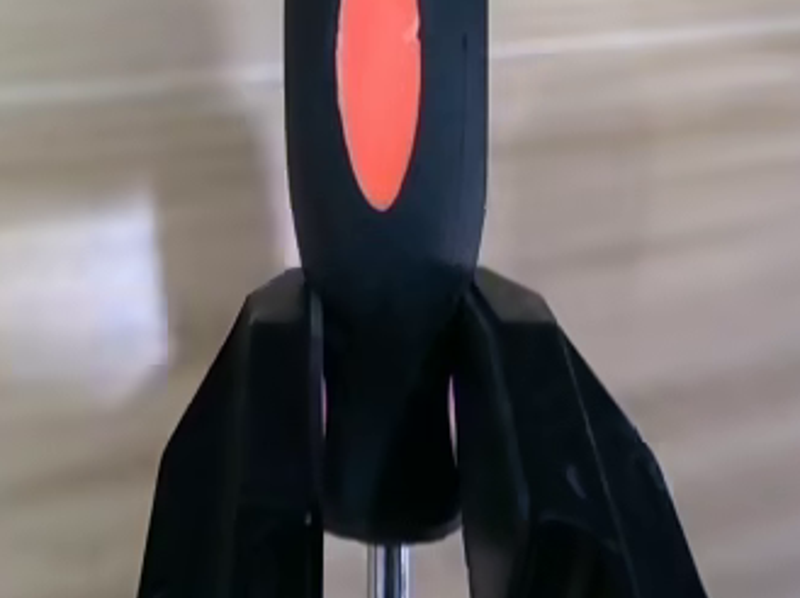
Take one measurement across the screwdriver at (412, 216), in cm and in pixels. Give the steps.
Real size ≈ 2.3 cm
Edges: (295, 216), (482, 216)
Apparent size = 482 - 295 = 187 px
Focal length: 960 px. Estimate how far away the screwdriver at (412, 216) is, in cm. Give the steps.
Distance from the camera = focal length * real size / apparent size = 960 * 2.3 / 187 = 11.8 cm
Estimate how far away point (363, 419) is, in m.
0.119
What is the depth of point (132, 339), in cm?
19.0
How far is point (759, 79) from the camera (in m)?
0.230
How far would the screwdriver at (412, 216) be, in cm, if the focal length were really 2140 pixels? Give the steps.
Distance from the camera = focal length * real size / apparent size = 2140 * 2.3 / 187 = 26.3 cm
